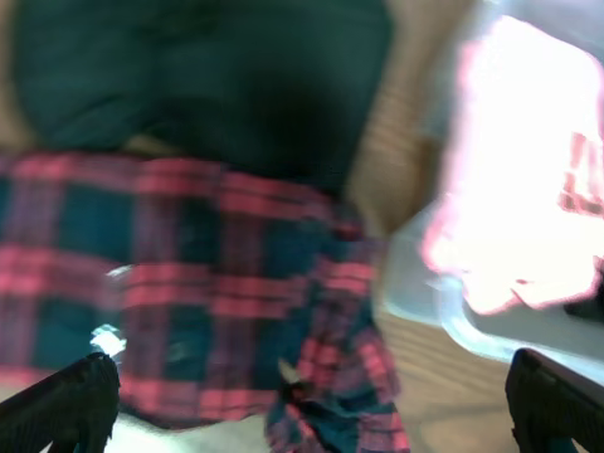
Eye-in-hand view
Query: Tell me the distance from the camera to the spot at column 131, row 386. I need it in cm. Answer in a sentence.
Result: The spot at column 131, row 386 lies at roughly 25.3 centimeters from the camera.
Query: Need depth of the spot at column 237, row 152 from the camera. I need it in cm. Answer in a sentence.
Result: The camera is separated from the spot at column 237, row 152 by 30.0 centimeters.
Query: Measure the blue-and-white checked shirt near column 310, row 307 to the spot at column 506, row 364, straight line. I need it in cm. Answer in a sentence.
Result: I'd need a view that shows the blue-and-white checked shirt, and this one doesn't.
